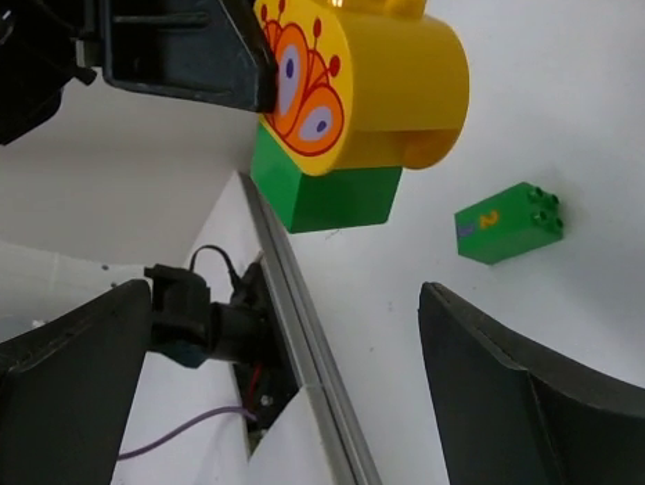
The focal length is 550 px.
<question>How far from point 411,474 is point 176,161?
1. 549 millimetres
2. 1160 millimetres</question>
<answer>1.</answer>
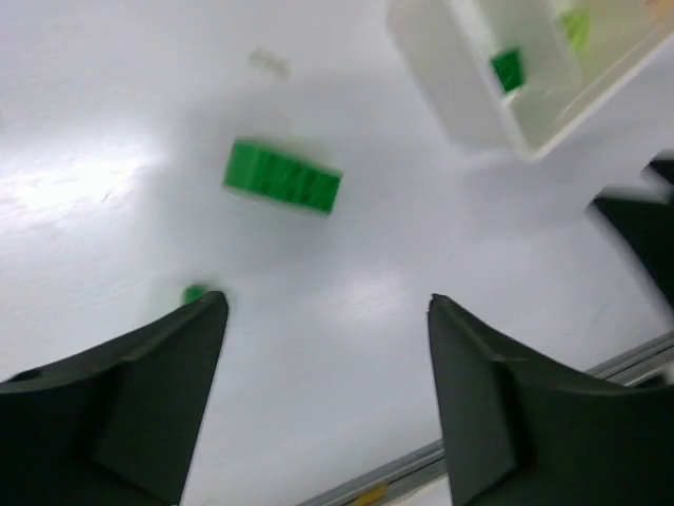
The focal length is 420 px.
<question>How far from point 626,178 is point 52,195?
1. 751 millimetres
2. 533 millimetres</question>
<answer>2.</answer>
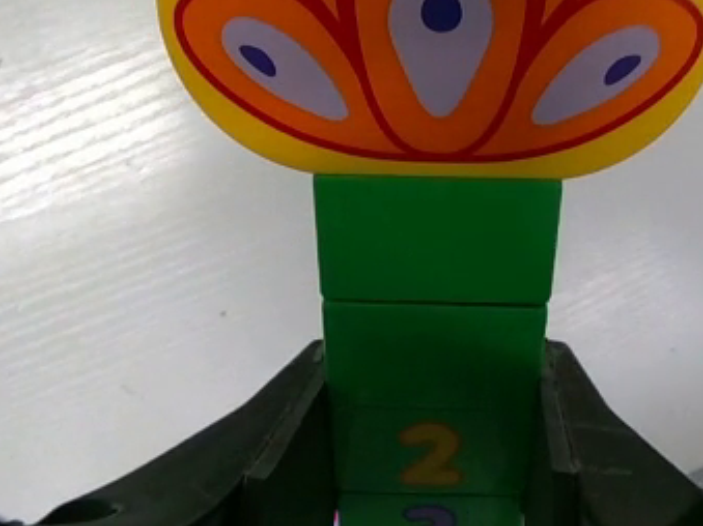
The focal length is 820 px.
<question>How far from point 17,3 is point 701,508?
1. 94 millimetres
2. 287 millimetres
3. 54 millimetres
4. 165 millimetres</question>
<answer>2.</answer>
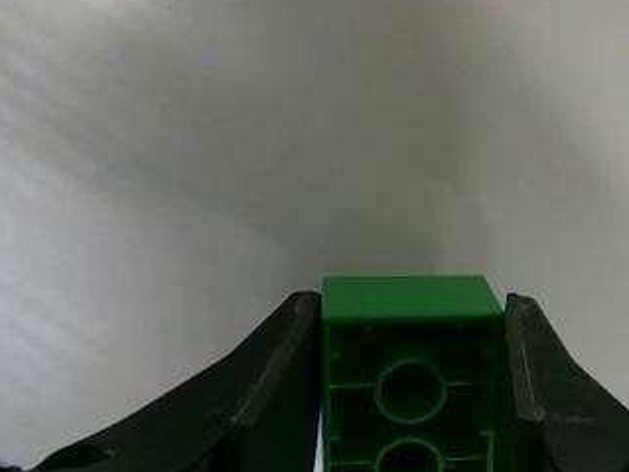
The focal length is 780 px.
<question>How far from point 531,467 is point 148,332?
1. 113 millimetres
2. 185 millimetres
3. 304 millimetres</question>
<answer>1.</answer>
